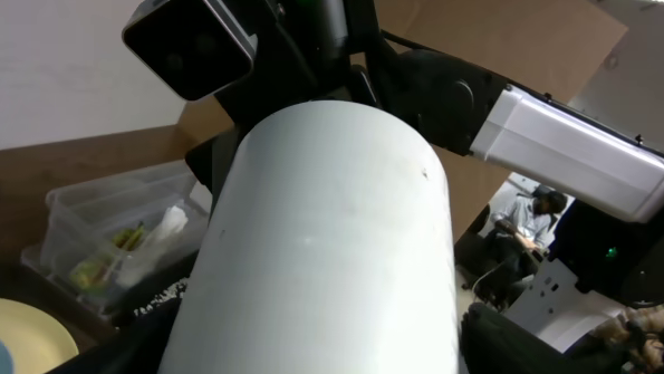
- the surface at (x=517, y=112) range from camera: 10.0 inches
- range to the surface at (x=334, y=6): 8.5 inches
- the surface at (x=432, y=262) camera range: 3.2 inches
- depth at the surface at (x=492, y=15): 31.9 inches
- Euclidean distance the surface at (x=188, y=360) to the surface at (x=432, y=262): 2.1 inches
